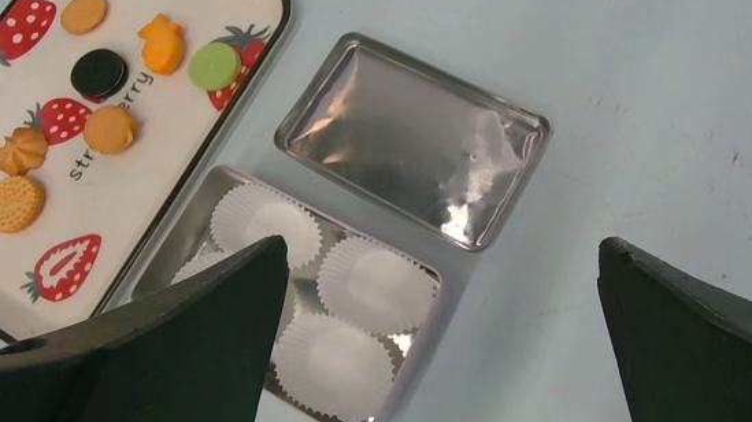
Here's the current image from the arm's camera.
Is the tray seen at x=107, y=203 within 75 cm of the gripper fingertips along a straight line?
Answer:
Yep.
is the green disc within 20 cm of the gripper fingertips, measured straight-line?
Answer:
Nope.
Which side of the jaws is the orange cookie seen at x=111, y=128 on in the picture, left or right?
Answer:
left
